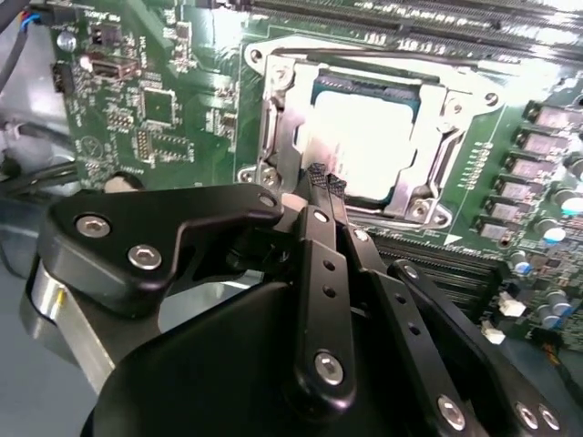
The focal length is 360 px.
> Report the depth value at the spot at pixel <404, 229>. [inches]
roughly 6.8 in
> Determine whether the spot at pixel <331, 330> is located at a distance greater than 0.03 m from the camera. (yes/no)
yes
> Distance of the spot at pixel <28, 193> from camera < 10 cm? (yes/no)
no
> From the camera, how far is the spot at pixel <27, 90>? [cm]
roughly 19.3 cm
